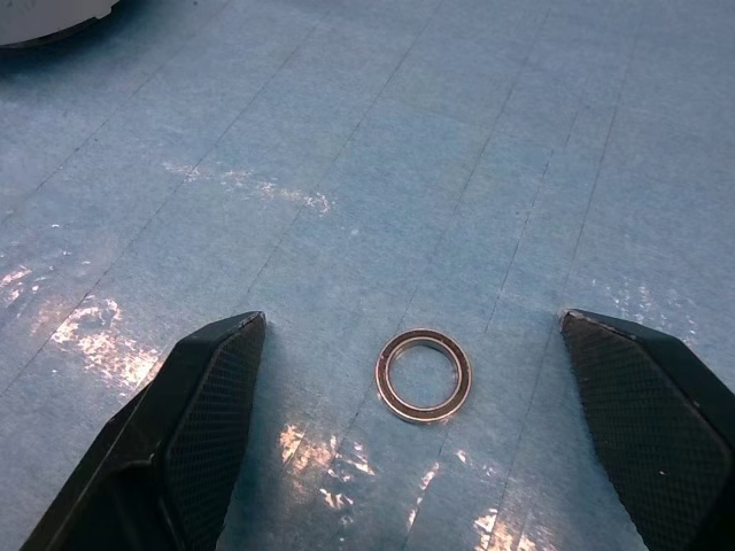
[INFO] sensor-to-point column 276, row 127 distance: 14.5 centimeters
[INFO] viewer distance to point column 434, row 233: 12.4 centimeters
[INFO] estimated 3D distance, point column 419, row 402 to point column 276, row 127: 9.6 centimeters
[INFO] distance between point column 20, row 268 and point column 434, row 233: 11.2 centimeters
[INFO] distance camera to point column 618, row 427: 8.1 centimeters
